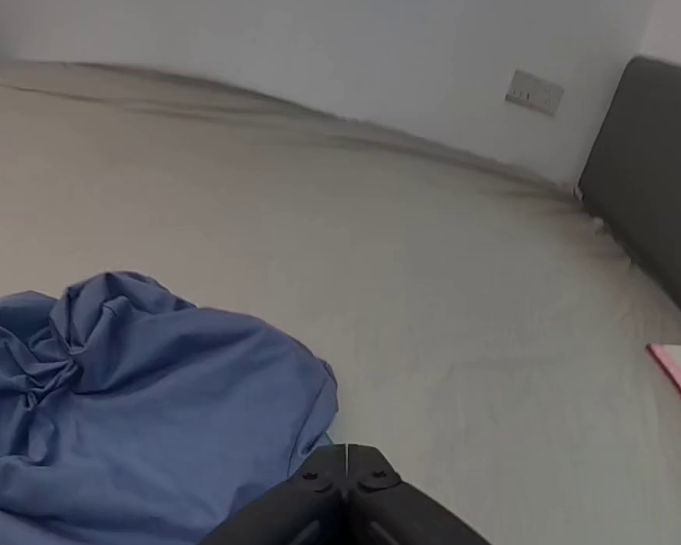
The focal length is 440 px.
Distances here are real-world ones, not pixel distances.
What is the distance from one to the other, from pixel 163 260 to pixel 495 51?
1.120m

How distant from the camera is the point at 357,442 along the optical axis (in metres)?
0.378

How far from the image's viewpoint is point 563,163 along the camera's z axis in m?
1.315

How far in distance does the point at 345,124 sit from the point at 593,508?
1.099 metres

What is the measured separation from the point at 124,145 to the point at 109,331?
1.919 ft

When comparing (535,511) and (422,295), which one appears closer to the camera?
(535,511)

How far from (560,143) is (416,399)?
1191 millimetres

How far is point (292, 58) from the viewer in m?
1.203

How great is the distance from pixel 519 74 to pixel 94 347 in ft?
4.298

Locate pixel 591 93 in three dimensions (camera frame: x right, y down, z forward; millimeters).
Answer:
(792, -563, 1183)

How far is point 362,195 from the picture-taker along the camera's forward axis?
2.691 feet

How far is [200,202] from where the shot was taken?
2.160ft

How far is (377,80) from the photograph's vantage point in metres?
1.225

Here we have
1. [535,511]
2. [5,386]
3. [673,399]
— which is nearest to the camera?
[5,386]

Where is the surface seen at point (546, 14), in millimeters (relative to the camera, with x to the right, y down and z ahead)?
(603, -758, 1072)

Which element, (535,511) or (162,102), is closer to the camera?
(535,511)

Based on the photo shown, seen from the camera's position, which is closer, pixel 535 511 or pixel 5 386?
pixel 5 386

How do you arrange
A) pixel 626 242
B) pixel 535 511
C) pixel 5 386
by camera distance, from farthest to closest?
pixel 626 242, pixel 535 511, pixel 5 386

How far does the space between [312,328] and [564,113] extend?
1185 millimetres

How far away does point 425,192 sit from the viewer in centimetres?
91.7

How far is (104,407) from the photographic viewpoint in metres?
0.291

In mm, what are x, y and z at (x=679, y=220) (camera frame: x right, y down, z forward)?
(773, -114, 816)

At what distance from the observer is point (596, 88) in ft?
3.846
